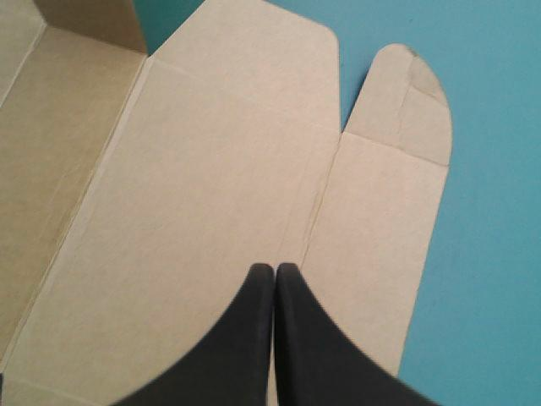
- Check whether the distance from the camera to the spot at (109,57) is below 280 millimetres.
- no
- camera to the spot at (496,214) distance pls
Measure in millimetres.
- 376 millimetres
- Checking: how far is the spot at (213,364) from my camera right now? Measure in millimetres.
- 70 millimetres
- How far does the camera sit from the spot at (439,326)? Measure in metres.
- 0.351 metres
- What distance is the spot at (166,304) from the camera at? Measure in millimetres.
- 334 millimetres
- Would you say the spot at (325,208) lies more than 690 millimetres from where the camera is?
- no
